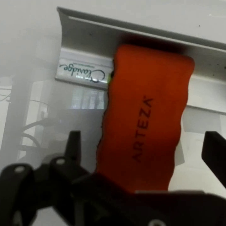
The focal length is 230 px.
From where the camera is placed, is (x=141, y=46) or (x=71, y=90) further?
(x=71, y=90)

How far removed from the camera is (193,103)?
0.663ft

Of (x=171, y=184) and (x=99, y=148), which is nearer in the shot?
(x=99, y=148)

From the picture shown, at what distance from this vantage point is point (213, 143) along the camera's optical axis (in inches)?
5.86

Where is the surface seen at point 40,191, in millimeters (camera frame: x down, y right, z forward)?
(39, -36, 111)

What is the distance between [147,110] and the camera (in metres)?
0.15

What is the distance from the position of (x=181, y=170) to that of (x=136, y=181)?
0.07 meters

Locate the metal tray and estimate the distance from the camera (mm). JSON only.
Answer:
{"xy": [89, 38], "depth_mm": 162}

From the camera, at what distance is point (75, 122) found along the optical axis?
7.79 inches

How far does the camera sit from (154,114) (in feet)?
0.50

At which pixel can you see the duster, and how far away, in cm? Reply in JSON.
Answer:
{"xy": [146, 94], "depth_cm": 15.0}

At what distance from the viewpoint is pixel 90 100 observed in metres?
0.20

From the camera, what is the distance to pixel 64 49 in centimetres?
18.6

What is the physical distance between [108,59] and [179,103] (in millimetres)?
71

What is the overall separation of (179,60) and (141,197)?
0.10 meters

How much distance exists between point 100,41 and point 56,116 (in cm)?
7.5

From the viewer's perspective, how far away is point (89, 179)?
9.4cm

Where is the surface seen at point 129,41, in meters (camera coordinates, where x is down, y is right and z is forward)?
(-0.047, 0.010, 0.153)

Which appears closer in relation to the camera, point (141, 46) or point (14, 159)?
point (141, 46)
